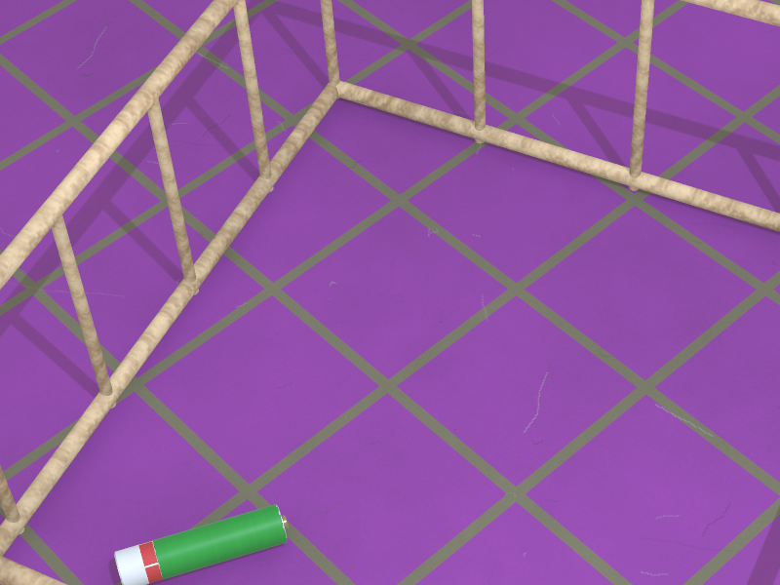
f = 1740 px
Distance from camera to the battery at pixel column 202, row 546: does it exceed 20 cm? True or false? true
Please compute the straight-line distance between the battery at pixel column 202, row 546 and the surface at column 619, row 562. 10.8 cm
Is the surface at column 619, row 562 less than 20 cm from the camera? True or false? false
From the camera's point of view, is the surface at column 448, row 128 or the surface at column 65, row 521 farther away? the surface at column 448, row 128
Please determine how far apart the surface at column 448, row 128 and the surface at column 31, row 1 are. 16.3 cm
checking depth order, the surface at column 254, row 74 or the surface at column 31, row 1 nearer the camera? the surface at column 254, row 74
